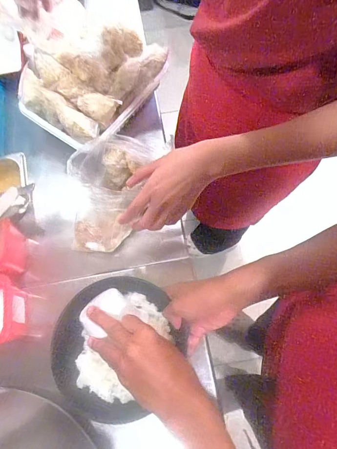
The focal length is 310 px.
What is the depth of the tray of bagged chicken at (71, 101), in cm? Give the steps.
Edges: (18, 85), (158, 85)
Physical span ≈ 25.4 cm
Span in the image = 158 - 18 = 140 px
Distance = focal length · physical span / span in the image = 310 · 25.4 / 140 = 56.2 cm
